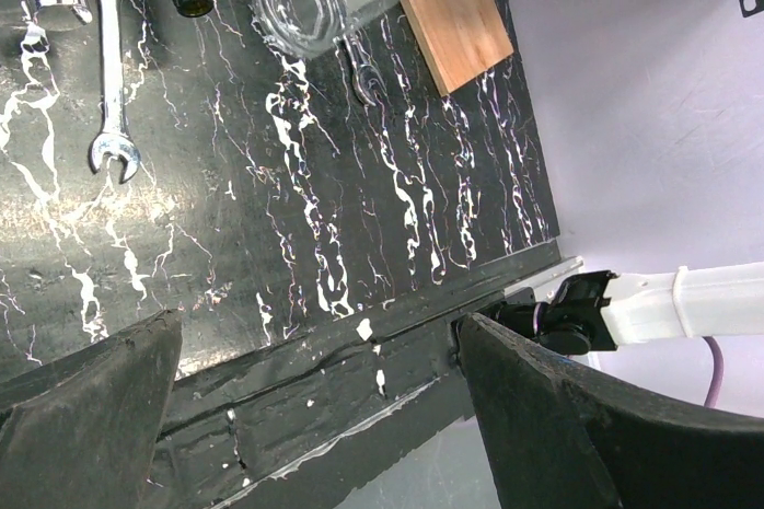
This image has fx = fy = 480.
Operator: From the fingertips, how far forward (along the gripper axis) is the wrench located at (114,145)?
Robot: 194 millimeters
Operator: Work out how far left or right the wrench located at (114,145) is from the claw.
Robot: 146 millimeters left
